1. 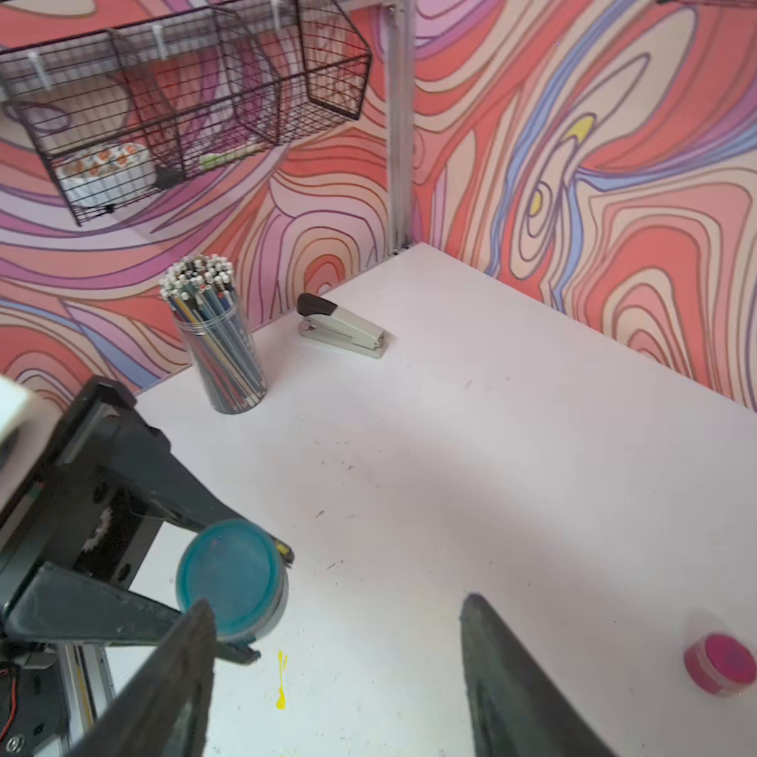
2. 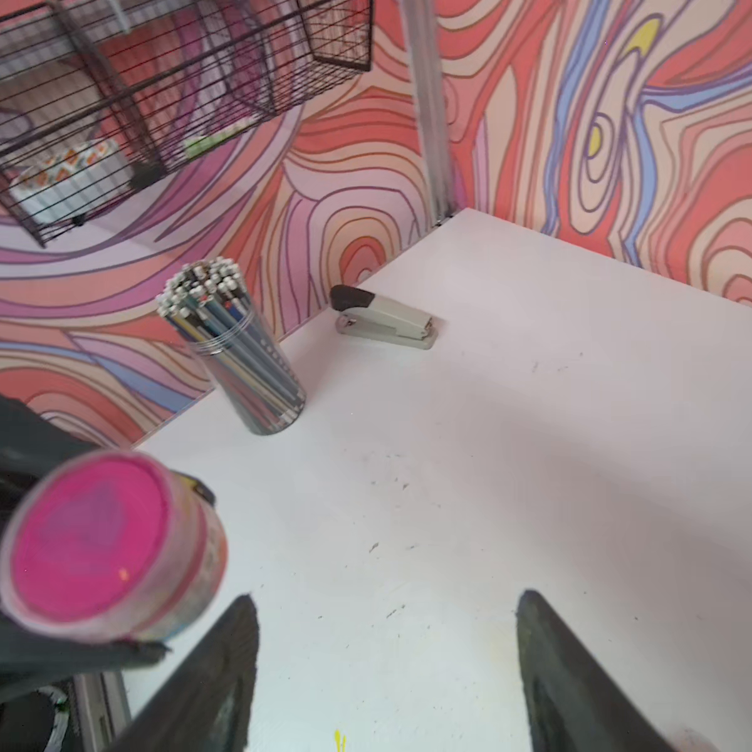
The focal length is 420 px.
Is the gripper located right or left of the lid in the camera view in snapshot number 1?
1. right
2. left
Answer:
1. right
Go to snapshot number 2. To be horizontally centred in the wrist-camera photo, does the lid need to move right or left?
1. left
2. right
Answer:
2. right
